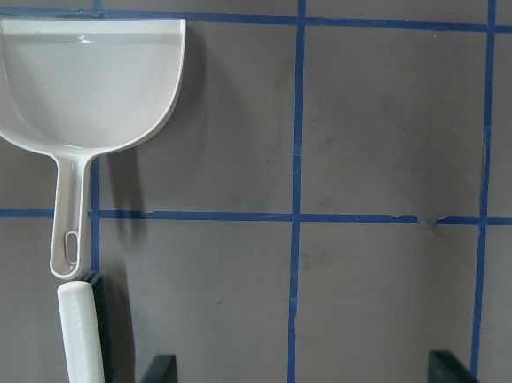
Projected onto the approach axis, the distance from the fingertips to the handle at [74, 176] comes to 291 millimetres.
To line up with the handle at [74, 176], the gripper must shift left.
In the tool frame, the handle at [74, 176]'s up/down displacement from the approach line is 70 millimetres up.
